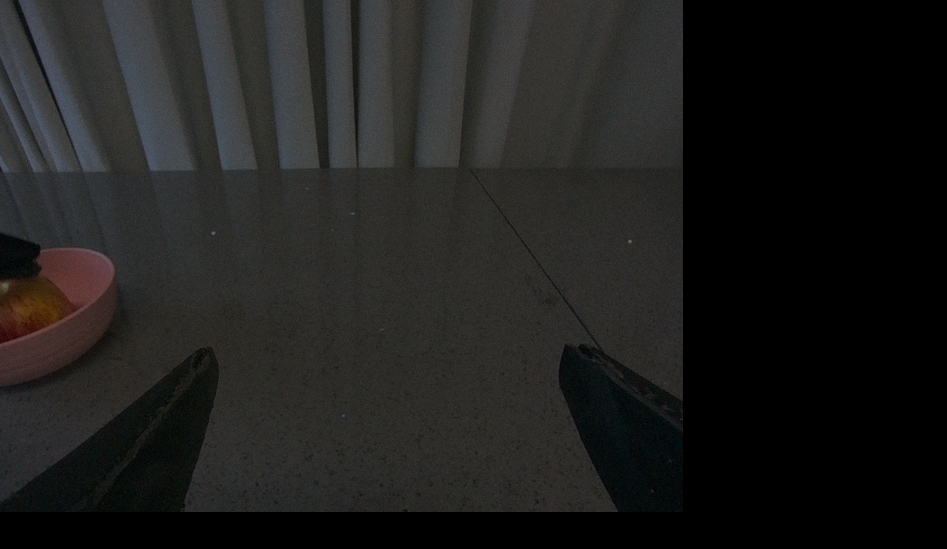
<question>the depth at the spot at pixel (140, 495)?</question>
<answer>The camera's distance to the spot at pixel (140, 495) comes out to 6.9 centimeters.</answer>
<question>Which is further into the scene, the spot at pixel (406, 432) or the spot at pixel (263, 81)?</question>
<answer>For the spot at pixel (406, 432) versus the spot at pixel (263, 81), the deeper object is the spot at pixel (263, 81).</answer>
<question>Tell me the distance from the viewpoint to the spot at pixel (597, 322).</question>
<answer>The estimated depth of the spot at pixel (597, 322) from the camera is 35.3 centimeters.</answer>
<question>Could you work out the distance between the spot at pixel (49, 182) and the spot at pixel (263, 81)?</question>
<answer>Straight-line distance, the spot at pixel (49, 182) to the spot at pixel (263, 81): 37.2 centimeters.</answer>
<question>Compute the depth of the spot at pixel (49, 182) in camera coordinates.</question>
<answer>The camera is separated from the spot at pixel (49, 182) by 66.3 centimeters.</answer>
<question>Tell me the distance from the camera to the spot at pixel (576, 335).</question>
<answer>The estimated depth of the spot at pixel (576, 335) from the camera is 33.9 centimeters.</answer>
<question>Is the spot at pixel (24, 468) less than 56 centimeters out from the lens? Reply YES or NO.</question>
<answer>YES</answer>
